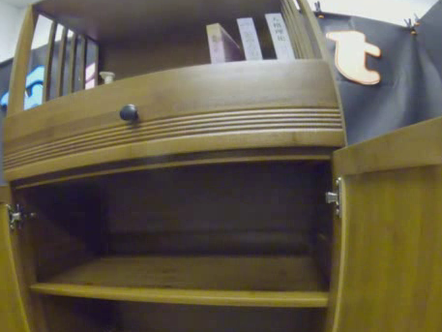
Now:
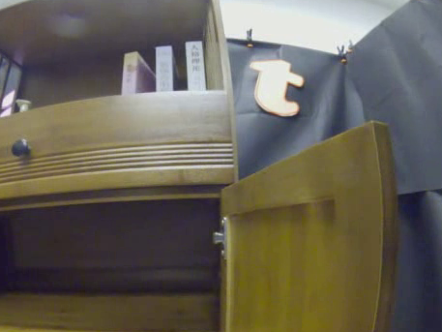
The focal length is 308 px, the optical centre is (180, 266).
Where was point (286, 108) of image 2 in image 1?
[368, 77]
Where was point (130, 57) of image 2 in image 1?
[212, 28]
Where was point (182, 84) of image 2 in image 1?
[270, 53]
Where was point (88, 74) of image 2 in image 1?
[170, 46]
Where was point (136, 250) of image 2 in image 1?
[233, 215]
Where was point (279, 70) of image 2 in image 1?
[354, 40]
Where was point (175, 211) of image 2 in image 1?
[271, 177]
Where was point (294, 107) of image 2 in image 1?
[375, 76]
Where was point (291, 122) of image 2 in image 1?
[375, 90]
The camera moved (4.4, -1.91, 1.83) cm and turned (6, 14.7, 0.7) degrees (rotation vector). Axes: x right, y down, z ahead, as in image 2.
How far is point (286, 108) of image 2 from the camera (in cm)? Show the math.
Match in image 1: (368, 77)
Lens distortion: too large to triangulate
Depth by eye ≈ 89.4 cm
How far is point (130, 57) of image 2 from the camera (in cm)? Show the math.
Match in image 1: (212, 28)
Lens distortion: too large to triangulate
Depth by eye ≈ 55.5 cm
